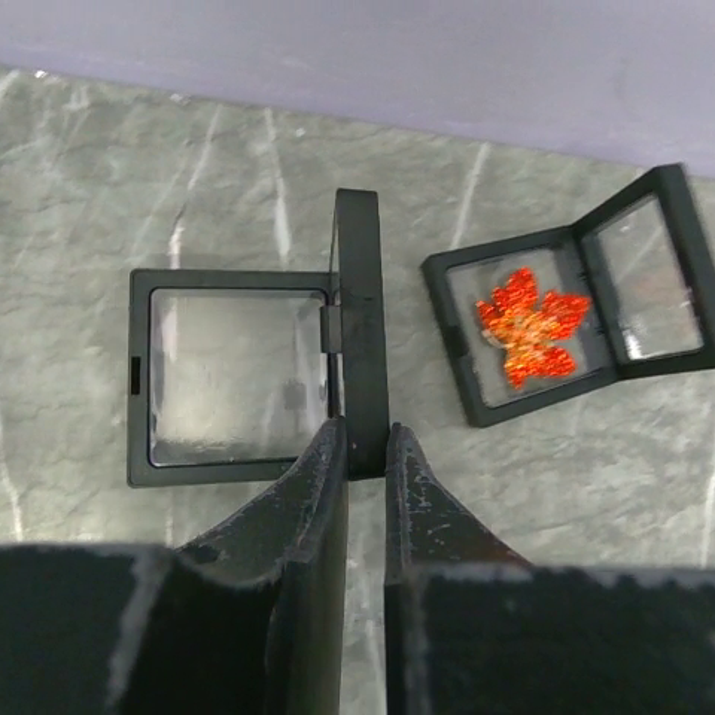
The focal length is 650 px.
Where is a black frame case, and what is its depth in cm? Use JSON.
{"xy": [663, 185], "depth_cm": 21.1}
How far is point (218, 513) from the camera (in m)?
0.22
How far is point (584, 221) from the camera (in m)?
0.26
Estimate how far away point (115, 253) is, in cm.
21.9
